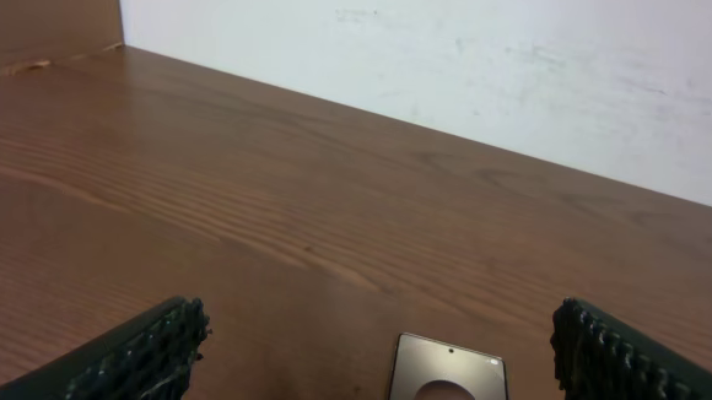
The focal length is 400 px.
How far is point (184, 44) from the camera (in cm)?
63.2
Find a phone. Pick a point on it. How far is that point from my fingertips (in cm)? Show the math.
Where the fingertips would meet: pixel (376, 320), depth: about 9.5 cm
Phone: pixel (443, 371), depth: about 26.4 cm
Forward = object depth - fingertip depth = 26.4 - 9.5 = 16.9 cm
Right of the fingertips: about 4.3 cm
Down from the fingertips: about 9.4 cm
Total distance = sqrt(forward^2 + right^2 + down^2) = sqrt(16.9^2 + 4.3^2 + 9.4^2) = 19.8 cm
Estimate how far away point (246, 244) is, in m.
0.336
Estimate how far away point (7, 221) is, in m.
0.303
